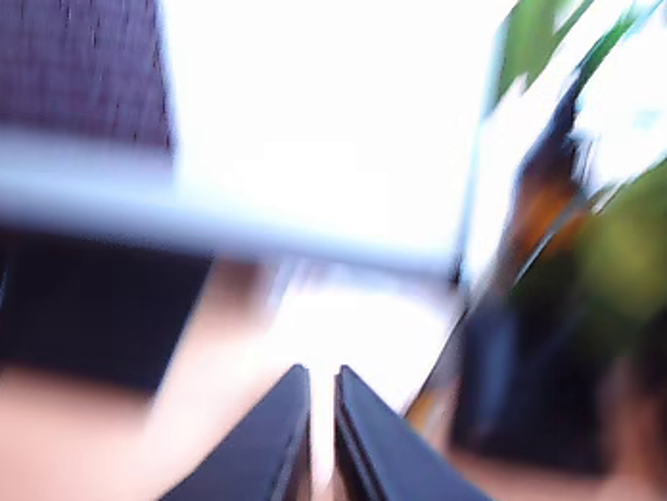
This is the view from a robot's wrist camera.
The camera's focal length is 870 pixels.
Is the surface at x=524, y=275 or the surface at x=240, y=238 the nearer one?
surface at x=240, y=238
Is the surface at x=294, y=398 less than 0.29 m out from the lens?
Yes
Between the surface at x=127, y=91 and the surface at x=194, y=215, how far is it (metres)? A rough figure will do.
0.08
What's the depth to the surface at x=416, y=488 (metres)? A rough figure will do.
0.09
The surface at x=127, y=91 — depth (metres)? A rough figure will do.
0.42
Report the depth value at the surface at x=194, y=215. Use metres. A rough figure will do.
0.46
